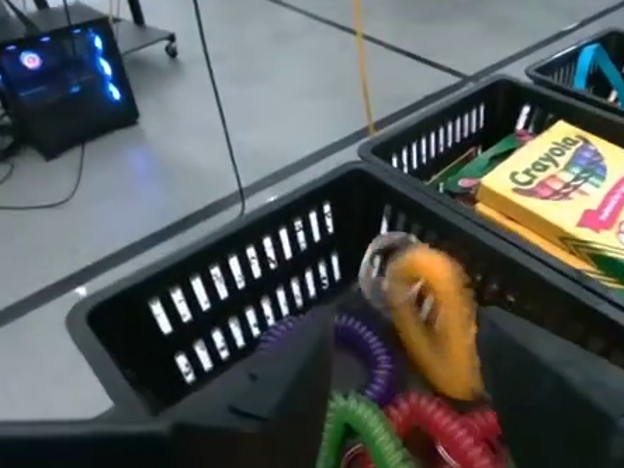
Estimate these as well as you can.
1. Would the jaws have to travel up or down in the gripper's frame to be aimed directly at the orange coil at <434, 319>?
Down.
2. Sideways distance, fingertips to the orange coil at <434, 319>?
Right 14 millimeters.
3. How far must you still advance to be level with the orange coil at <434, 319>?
43 millimeters.
